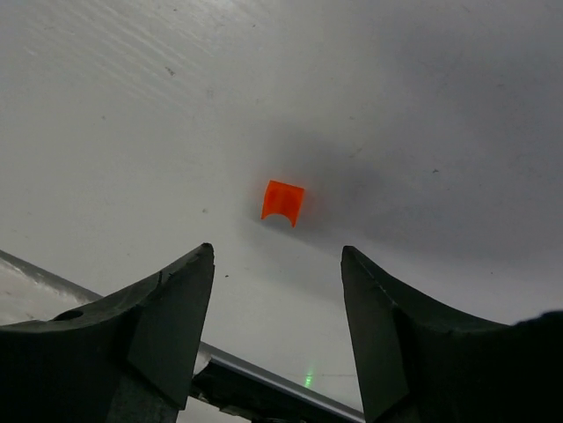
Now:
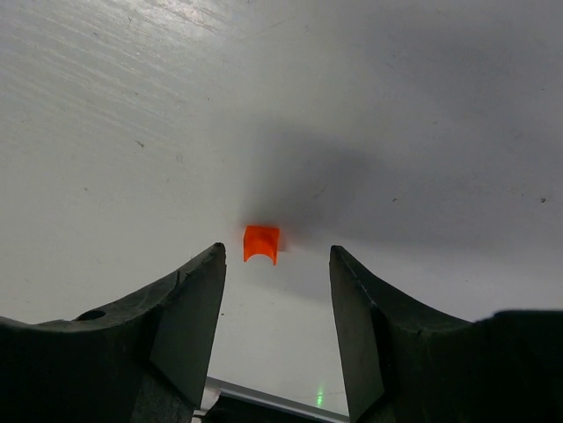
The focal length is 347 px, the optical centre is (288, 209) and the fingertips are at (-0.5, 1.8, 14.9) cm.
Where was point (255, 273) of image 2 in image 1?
[266, 241]
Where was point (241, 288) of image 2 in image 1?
[250, 250]
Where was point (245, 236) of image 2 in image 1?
[266, 191]
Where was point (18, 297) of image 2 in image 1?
[21, 230]
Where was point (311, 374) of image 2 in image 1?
[306, 354]
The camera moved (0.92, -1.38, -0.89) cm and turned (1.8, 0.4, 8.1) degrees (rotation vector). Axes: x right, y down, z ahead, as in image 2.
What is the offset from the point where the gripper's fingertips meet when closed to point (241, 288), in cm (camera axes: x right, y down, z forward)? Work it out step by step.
In image 1: (250, 250)
Lens distortion: small
Without the rotation = (250, 250) rotated by (-1.8, -0.4, -8.1) degrees = (254, 266)
Disparity in y = 266 - 288 = -22 px
Pixels from centre = 266 - 209 = 57 px
Depth = (focal length * move down - pixels from centre * move ahead) / disparity = (347 * (-1.38) - 57 * (-0.89)) / (-22) = (-478.86 - (-50.73)) / (-22) = -428.13 / (-22) = 19.5 cm
Right of the camera = (x - centre x) * depth / focal length = (241 - 288) * 19.5 / 347 = -2.6 cm
Down from the camera = (y - centre y) * depth / focal length = (288 - 209) * 19.5 / 347 = 4.4 cm
From the fingertips = (right, down, depth) - fingertips = (-2.6, 4.4, 19.5) - (-0.5, 1.8, 14.9) = (-2.1, 2.6, 4.6) cm
Is that point where the fingertips would close? no
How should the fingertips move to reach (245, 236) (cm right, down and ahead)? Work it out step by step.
In image 1: (266, 191)
Lens distortion: small
Without the rotation = (266, 191) rotated by (-1.8, -0.4, -8.1) degrees = (262, 205)
Disparity in y = 205 - 236 = -31 px
Pixels from centre = 205 - 209 = -4 px
Depth = (focal length * move down - pixels from centre * move ahead) / disparity = (347 * (-1.38) - (-4) * (-0.89)) / (-31) = (-478.86 - 3.56) / (-31) = -482.42 / (-31) = 15.6 cm
Right of the camera = (x - centre x) * depth / focal length = (245 - 288) * 15.6 / 347 = -1.9 cm
Down from the camera = (y - centre y) * depth / focal length = (236 - 209) * 15.6 / 347 = 1.2 cm
From the fingertips = (right, down, depth) - fingertips = (-1.9, 1.2, 15.6) - (-0.5, 1.8, 14.9) = (-1.4, -0.6, 0.7) cm
Is that point where the fingertips would close? maybe
